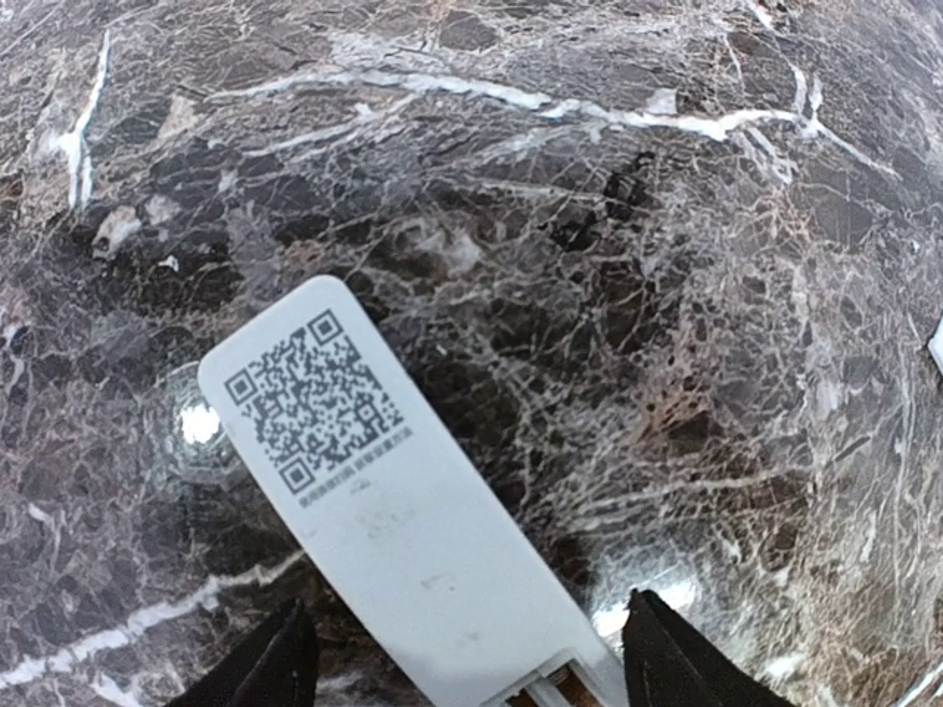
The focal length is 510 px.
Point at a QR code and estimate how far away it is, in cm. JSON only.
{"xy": [316, 404], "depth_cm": 8.9}
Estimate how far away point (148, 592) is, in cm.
10.2
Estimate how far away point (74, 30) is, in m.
0.120
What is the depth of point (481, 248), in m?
0.116
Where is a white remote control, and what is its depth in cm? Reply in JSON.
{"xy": [361, 470], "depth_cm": 8.8}
